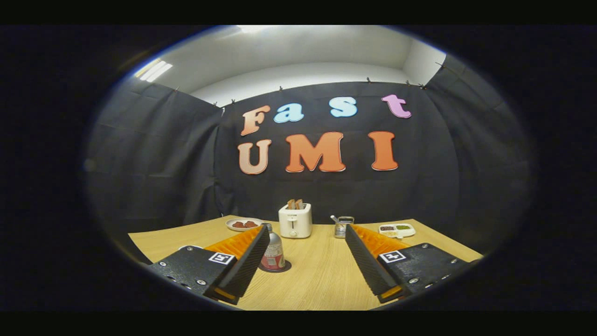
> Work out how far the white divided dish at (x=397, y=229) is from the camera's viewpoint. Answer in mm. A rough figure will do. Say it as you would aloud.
Six hundred twenty-two millimetres
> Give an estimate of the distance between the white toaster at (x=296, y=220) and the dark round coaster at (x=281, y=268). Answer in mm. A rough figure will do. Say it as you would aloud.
Two hundred eighty-seven millimetres
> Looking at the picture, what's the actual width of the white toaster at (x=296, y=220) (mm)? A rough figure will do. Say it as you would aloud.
One hundred fifty-two millimetres
